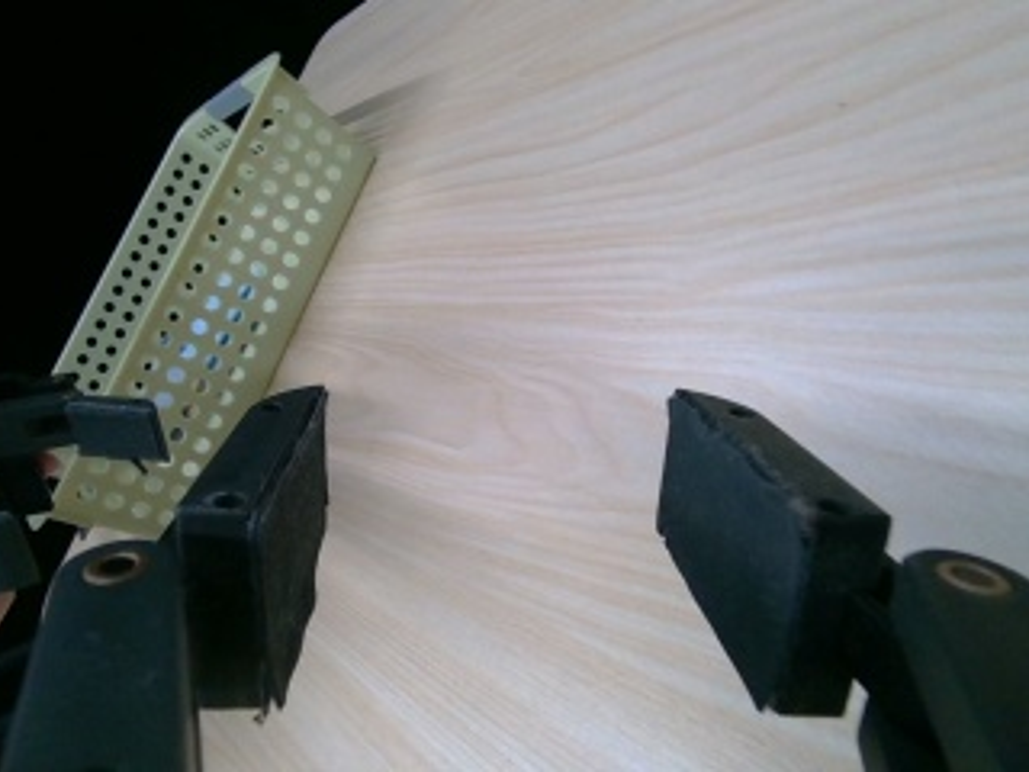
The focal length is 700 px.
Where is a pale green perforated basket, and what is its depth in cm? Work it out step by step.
Position in the image: (184, 329)
Opposite edges: (84, 525), (307, 97)
Size in the image = √((307 - 84)² + (525 - 97)²) = 483 px
Actual size ≈ 26.9 cm
Depth = focal length · actual size / size in the image = 700 · 26.9 / 483 = 39.0 cm
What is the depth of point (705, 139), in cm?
22.8
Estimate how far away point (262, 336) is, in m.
0.410
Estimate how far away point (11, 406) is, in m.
0.271
